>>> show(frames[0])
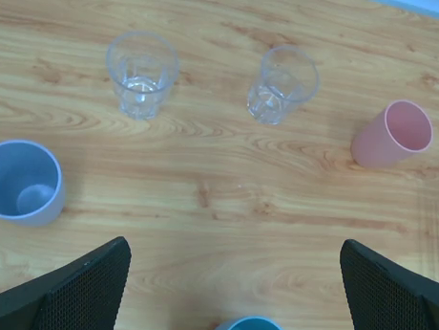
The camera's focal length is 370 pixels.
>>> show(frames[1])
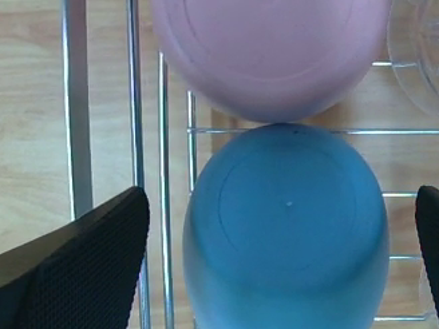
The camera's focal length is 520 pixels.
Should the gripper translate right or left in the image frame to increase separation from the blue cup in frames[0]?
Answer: right
